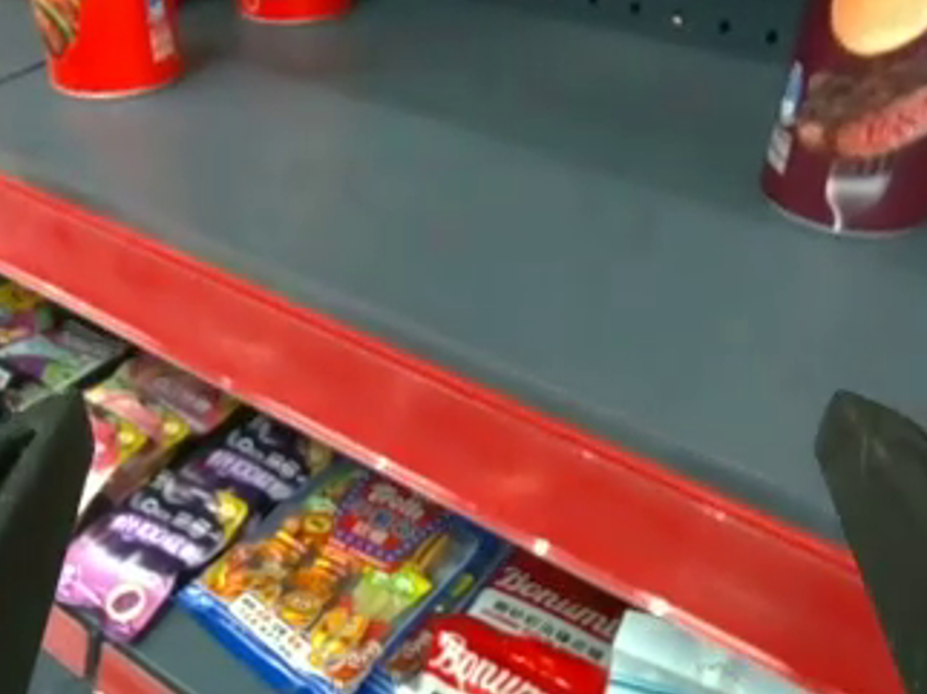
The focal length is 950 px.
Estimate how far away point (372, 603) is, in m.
0.71
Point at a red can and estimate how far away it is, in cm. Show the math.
Pixel: (87, 1)
Edge pixels: (39, 22), (168, 6)
Size in pixels = sqrt((168 - 39)**2 + (22 - 6)**2) = 130 px
Actual size ~ 5.8 cm
Distance = focal length * actual size / size in pixels = 950 * 5.8 / 130 = 42.4 cm
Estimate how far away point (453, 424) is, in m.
0.29
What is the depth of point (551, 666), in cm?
65.1
